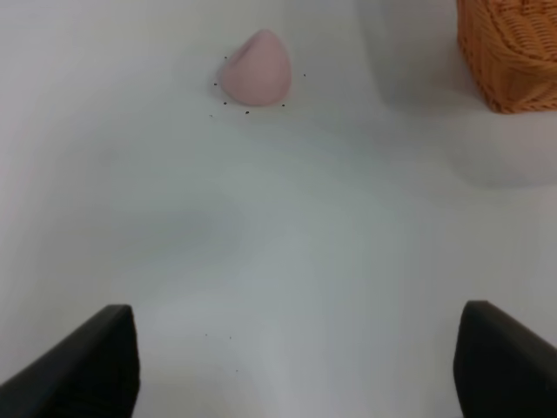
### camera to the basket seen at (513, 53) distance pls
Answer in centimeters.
38.6 cm

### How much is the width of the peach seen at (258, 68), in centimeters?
6.5 cm

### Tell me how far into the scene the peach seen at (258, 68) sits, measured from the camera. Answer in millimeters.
454 mm

